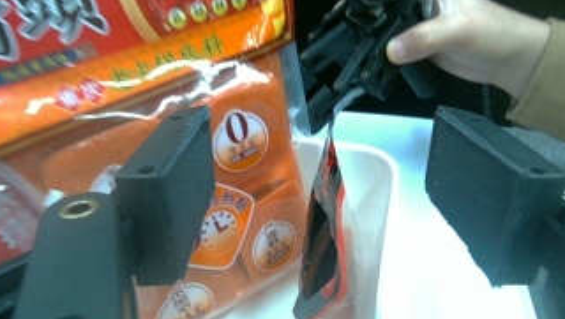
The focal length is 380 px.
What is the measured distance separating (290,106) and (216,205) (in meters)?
0.08

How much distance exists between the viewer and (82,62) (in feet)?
0.56

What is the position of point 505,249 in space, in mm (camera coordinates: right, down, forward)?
(47, 19, 79)

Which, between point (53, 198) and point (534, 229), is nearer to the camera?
point (534, 229)

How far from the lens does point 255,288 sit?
0.26 meters

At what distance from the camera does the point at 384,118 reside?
44.1 centimetres

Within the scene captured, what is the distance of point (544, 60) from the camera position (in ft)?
0.92

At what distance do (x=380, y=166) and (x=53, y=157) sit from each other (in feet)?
0.61

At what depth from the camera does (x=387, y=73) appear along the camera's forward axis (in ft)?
0.91

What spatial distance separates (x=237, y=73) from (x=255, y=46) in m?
0.02

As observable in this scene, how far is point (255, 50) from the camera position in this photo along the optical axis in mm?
212

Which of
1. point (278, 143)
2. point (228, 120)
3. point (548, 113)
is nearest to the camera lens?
point (228, 120)

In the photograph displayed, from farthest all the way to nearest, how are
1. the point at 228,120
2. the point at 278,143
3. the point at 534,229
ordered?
the point at 278,143
the point at 228,120
the point at 534,229

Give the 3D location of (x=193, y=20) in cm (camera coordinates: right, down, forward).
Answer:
(-4.4, -6.9, 19.0)

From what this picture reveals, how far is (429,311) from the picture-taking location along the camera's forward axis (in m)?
0.27

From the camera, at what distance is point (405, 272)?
29.1 cm

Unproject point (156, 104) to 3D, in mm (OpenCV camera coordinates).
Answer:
(-62, -27, 192)

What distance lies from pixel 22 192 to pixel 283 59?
14.9cm

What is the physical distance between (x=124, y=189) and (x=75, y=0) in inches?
4.94

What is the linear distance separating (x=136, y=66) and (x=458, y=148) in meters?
0.15

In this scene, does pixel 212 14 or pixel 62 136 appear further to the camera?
pixel 212 14

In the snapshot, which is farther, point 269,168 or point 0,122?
point 269,168

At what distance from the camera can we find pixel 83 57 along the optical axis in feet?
0.56
